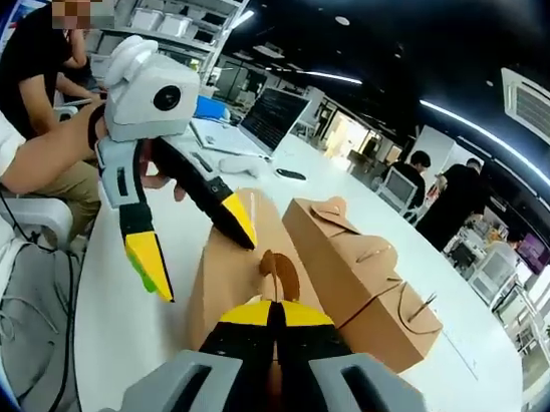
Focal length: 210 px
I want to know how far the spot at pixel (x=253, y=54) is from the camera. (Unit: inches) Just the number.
183.2

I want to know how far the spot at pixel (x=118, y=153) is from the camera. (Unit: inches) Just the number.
5.0

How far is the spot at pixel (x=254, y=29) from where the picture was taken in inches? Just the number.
137.8

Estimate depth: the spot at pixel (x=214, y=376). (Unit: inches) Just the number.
1.8

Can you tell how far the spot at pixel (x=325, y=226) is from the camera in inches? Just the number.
11.3

